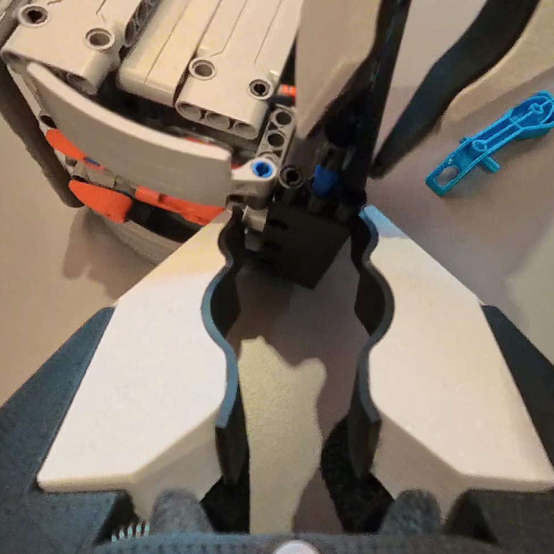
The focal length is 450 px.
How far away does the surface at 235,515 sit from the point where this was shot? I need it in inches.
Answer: 6 inches
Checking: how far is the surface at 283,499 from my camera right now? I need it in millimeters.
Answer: 161 millimeters
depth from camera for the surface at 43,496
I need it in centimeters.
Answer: 6 centimeters
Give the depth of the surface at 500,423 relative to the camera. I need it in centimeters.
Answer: 7 centimeters
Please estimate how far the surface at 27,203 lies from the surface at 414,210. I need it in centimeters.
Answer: 17 centimeters
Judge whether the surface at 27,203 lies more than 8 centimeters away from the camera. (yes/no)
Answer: yes
